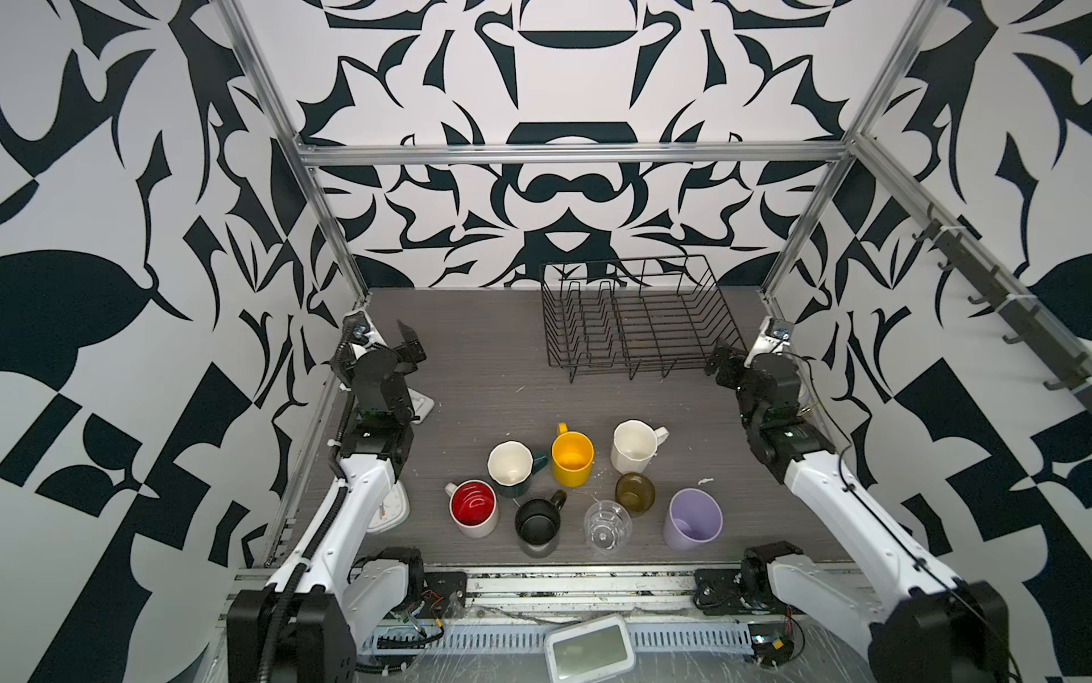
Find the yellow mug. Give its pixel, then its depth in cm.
(572, 455), 90.2 cm
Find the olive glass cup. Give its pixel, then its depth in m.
(636, 493), 0.859 m
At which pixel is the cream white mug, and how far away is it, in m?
(635, 443), 0.888 m
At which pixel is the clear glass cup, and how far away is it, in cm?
(608, 524), 83.0 cm
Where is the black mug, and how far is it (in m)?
(538, 521), 0.827 m
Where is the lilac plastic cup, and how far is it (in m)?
(690, 523), 0.829 m
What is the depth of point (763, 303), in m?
1.240
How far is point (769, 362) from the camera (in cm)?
60.8
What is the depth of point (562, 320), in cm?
114.3
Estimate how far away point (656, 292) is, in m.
1.236
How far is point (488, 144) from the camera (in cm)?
95.1
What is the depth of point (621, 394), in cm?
102.5
